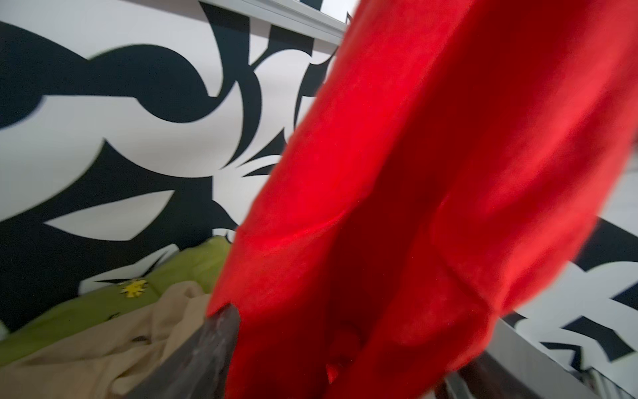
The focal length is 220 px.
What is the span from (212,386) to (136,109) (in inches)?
11.63

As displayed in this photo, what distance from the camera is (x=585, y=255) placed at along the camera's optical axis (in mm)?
487

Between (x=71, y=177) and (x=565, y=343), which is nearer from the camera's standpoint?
(x=71, y=177)

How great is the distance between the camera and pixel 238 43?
0.939 ft

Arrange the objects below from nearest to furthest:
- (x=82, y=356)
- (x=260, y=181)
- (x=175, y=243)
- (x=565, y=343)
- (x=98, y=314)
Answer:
(x=82, y=356) → (x=98, y=314) → (x=175, y=243) → (x=260, y=181) → (x=565, y=343)

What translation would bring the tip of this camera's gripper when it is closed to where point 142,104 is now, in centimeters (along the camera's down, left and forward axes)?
(-14.5, 20.8, 16.0)

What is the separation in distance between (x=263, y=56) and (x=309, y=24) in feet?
0.252

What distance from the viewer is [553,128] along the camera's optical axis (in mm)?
51

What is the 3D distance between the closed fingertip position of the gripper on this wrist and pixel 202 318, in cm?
23.9

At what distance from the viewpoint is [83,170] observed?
0.247 metres

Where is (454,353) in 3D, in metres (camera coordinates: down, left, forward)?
(0.043, -0.037, 0.064)

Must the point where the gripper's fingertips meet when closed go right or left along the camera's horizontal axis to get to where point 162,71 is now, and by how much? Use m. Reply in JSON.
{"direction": "left", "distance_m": 0.182}

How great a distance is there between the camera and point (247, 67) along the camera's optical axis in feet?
1.030

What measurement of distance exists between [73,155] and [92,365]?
0.201m

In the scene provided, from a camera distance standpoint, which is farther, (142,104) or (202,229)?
(202,229)

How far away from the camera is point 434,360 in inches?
2.60

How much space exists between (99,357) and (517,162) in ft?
1.220

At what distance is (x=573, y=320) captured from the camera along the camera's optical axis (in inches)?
20.58

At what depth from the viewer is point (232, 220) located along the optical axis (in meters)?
0.450

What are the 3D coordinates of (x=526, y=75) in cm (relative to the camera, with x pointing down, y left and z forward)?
(-2.6, -4.8, 5.3)

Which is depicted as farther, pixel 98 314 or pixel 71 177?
pixel 98 314

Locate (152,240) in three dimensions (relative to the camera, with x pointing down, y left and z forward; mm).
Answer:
(71, 272, 349)

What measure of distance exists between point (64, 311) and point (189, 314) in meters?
0.163

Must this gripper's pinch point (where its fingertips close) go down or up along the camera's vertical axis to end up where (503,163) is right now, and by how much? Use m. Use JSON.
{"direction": "up", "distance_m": 0.058}

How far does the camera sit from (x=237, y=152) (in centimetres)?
37.8

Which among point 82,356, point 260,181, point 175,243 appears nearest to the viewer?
point 82,356

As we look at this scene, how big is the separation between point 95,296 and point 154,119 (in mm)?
237
